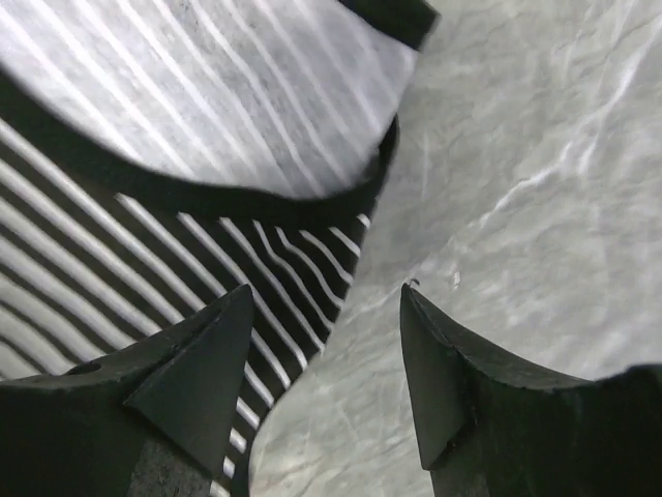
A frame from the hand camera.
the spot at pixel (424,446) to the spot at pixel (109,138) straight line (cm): 13.1
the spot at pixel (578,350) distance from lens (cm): 25.6
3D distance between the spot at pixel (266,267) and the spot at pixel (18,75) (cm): 9.7
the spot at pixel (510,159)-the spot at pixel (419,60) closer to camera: spot at pixel (419,60)
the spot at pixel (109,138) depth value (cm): 12.9
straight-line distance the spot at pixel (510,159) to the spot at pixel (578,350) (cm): 14.5
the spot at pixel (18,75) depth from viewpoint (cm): 11.6
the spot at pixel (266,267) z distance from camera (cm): 16.0
